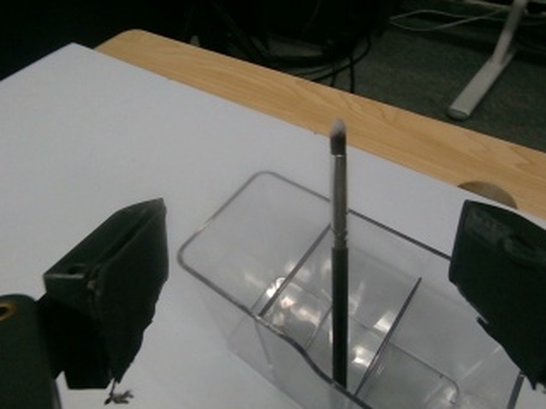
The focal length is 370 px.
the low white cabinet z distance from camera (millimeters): no low white cabinet in this image
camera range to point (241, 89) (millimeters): 442
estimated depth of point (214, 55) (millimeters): 499
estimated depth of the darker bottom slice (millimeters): can't see any darker bottom slice
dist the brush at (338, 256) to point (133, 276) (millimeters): 97
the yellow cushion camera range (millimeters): no yellow cushion in this image
